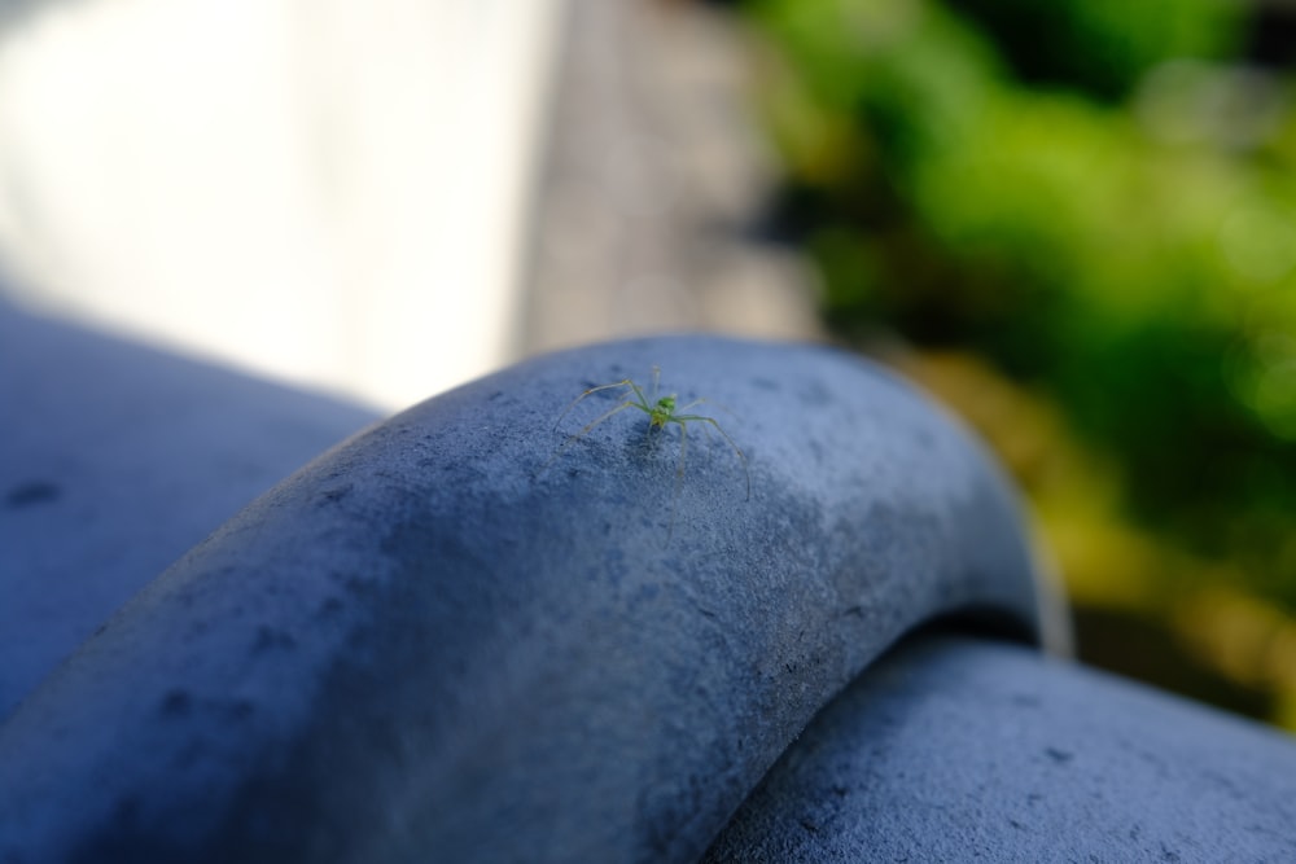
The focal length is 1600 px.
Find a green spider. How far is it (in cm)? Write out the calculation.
Pixel: (656, 421)
Opposite edges: (576, 398), (744, 457)
Size in pixels = sqrt((744 - 576)^2 + (457 - 398)^2) = 178 px
True size: about 1.3 cm
Depth = focal length * true size / size in pixels = 1600 * 1.3 / 178 = 11.7 cm
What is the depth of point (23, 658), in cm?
12.0
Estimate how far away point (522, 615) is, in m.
0.10
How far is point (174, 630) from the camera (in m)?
0.10
